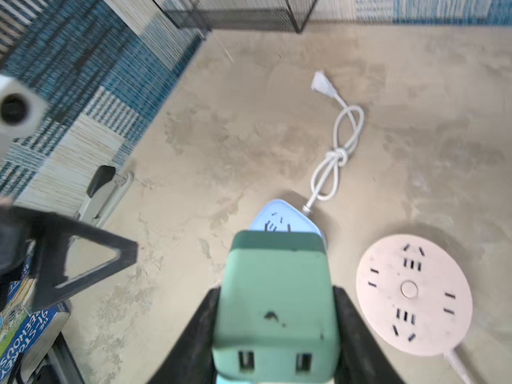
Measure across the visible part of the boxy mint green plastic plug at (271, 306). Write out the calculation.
Actual span: about 3.8 cm
Edges: (218, 305), (335, 308)
Span in pixels = sqrt((335 - 218)^2 + (308 - 305)^2) = 117 px
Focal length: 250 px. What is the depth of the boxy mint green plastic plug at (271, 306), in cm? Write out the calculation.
Depth = focal length * actual span / span in pixels = 250 * 3.8 / 117 = 8.1 cm
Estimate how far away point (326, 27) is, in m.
0.482
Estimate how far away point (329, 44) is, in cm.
46.0
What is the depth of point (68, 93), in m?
0.520
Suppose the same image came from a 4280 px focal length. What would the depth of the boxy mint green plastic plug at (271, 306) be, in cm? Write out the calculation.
Depth = focal length * actual span / span in pixels = 4280 * 3.8 / 117 = 139.0 cm
